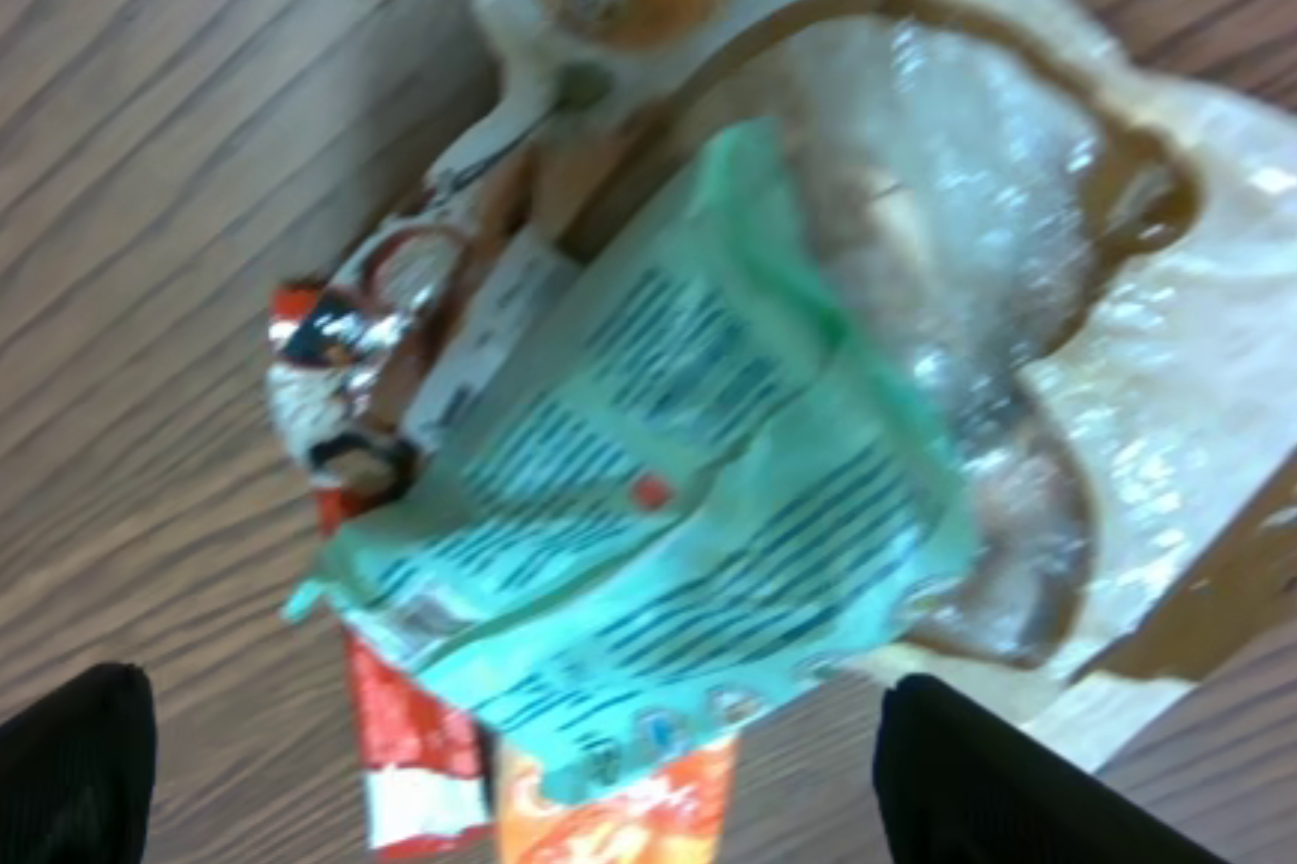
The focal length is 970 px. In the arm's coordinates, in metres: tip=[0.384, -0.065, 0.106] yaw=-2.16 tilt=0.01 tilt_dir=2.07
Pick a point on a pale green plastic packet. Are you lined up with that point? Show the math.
Pale green plastic packet: at (682, 527)
Where the gripper would land: (528, 398)
Error right in the image ≈ 0.024 m
Error up in the image ≈ -0.014 m
Image right, in the arm's axes = (cos(yaw), sin(yaw)) = (cos(-2.16), sin(-2.16)) = (-0.556, -0.831)
Image up, in the arm's axes = (-sin(yaw), cos(yaw)) = (0.831, -0.556)
Move = error right × image right + error up × image up = 0.024 × (-0.556, -0.831) + (-0.014) × (0.831, -0.556) = (-0.025, -0.012) m
New position = tip + move = (0.384, -0.065) + (-0.025, -0.012) = (0.359, -0.077) m
Distance to move = √((-0.025)² + (-0.012)²) = 0.028 m
Lined up (within 0.02 m)? 0.028 ≥ 0.02, so no
